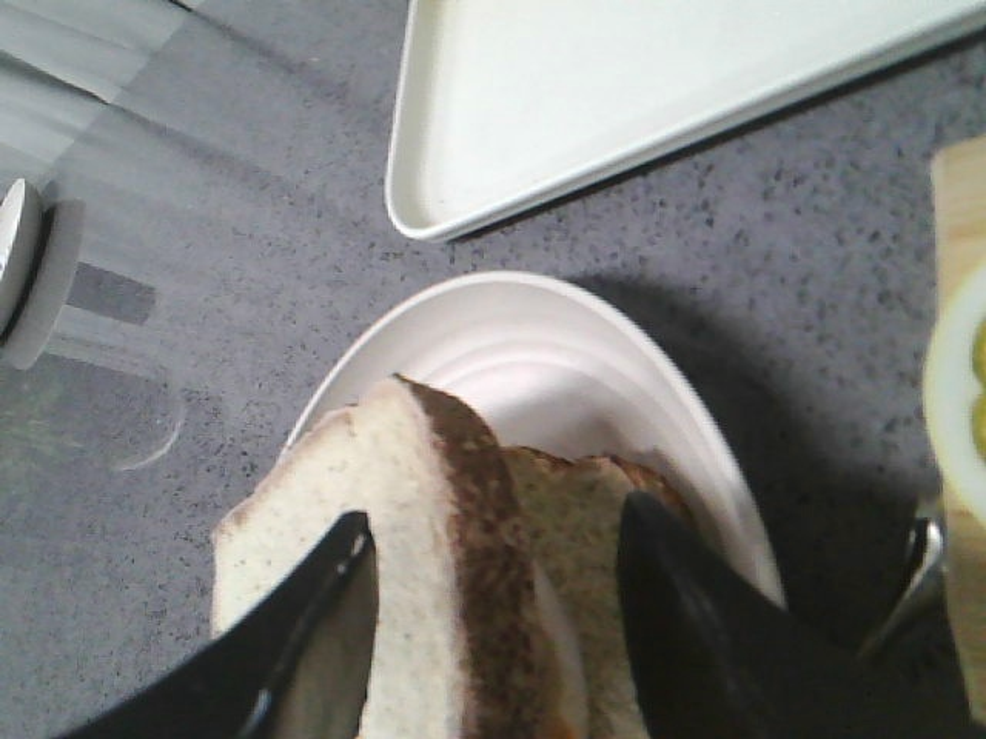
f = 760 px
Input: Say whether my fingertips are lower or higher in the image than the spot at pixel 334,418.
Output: In the image, the fingertips appear lower than the spot at pixel 334,418.
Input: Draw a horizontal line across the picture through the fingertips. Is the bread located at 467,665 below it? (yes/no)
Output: Yes.
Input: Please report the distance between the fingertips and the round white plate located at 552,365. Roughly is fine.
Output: Around 8 centimetres to the round white plate located at 552,365.
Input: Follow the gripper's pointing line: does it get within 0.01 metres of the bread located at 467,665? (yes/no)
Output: no
